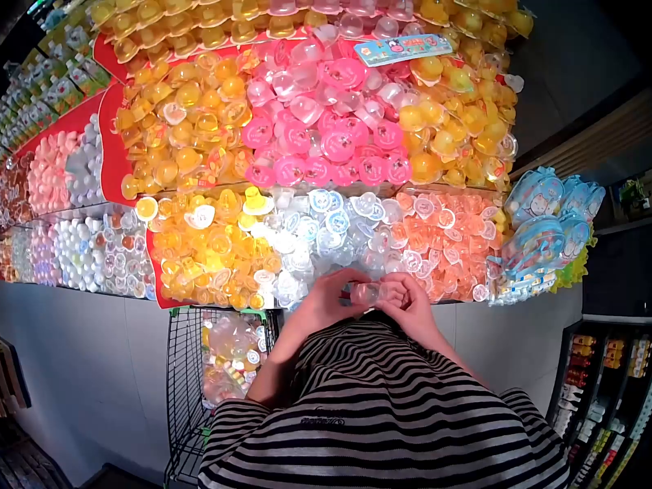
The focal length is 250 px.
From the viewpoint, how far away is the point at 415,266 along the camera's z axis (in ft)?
1.832

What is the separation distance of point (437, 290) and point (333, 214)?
344 mm

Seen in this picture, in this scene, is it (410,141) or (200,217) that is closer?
(410,141)

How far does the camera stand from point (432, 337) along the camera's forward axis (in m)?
0.384

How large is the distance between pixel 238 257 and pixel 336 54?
48.1 centimetres

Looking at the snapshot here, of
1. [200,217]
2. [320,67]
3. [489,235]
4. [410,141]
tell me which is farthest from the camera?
[489,235]

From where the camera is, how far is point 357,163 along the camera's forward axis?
1.433ft

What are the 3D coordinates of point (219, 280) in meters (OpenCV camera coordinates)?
(-0.247, 0.084, 0.541)

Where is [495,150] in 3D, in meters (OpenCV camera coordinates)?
(0.384, -0.214, 0.443)

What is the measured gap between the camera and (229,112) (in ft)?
1.260

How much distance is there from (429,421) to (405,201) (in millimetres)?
459

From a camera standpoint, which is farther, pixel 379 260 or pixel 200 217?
pixel 379 260

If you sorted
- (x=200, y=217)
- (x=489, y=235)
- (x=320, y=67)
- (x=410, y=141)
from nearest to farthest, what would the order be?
(x=320, y=67)
(x=410, y=141)
(x=200, y=217)
(x=489, y=235)

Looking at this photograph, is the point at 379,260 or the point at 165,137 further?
the point at 379,260

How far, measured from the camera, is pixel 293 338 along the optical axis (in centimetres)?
39.5

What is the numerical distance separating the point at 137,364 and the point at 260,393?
5.991 ft

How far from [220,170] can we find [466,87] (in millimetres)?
516

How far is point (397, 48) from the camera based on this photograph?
0.330m

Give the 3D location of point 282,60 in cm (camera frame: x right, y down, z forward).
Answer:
(-7.3, -34.2, 36.7)

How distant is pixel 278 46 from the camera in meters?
0.328

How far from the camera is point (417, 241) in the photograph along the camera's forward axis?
1.844 feet

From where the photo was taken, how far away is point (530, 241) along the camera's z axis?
450mm

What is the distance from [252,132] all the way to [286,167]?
93 mm
